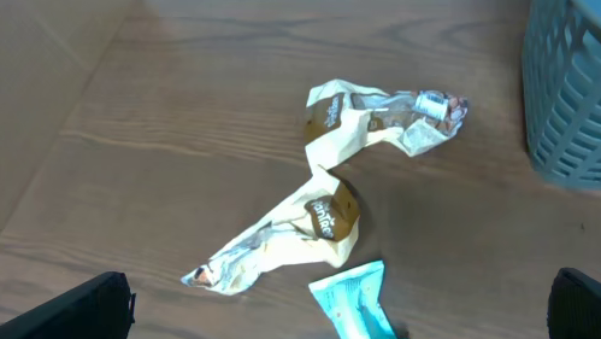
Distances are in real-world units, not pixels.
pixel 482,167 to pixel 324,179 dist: 0.198 m
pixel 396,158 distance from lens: 0.510 m
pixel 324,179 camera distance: 0.496 m
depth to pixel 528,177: 0.461 m
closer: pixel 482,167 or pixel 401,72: pixel 482,167
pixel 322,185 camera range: 0.497 m
